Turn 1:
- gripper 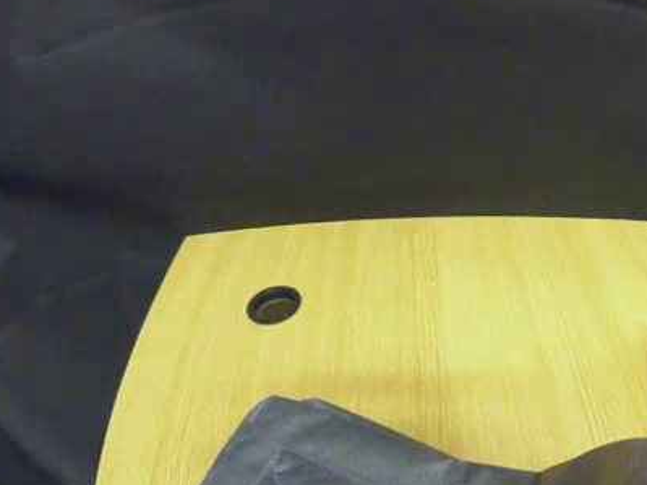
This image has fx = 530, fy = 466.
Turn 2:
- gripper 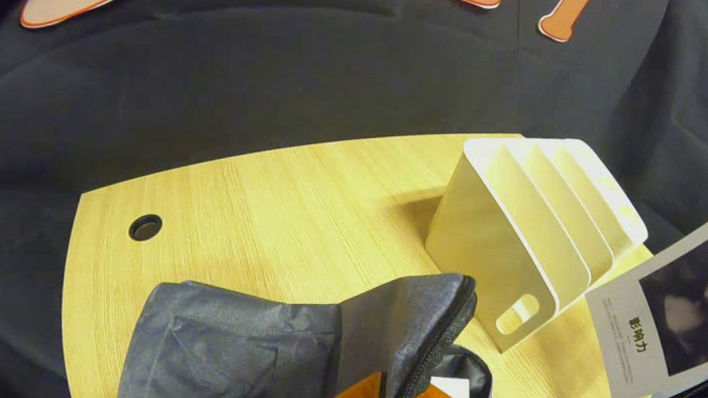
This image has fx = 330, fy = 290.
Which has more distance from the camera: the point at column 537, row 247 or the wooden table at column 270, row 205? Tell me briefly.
The wooden table at column 270, row 205 sits farther back.
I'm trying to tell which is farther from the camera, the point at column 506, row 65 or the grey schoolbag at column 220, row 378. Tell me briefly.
I'd go with the point at column 506, row 65.
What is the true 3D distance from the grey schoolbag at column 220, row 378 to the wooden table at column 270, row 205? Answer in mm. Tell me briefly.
I get 329 mm.
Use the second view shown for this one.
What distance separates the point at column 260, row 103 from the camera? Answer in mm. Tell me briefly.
548 mm.
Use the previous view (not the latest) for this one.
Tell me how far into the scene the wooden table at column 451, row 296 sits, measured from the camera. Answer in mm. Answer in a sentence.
The camera is 539 mm from the wooden table at column 451, row 296.
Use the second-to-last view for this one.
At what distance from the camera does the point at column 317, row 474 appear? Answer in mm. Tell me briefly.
Depth: 341 mm.
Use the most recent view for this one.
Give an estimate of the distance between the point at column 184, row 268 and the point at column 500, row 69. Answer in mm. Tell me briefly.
~785 mm
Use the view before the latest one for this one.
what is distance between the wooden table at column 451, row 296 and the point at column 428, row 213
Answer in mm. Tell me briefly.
I get 150 mm.
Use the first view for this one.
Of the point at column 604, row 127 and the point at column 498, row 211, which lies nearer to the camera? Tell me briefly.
The nearer one is the point at column 604, row 127.
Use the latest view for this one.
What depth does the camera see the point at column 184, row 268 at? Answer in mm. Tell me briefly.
411 mm from the camera.
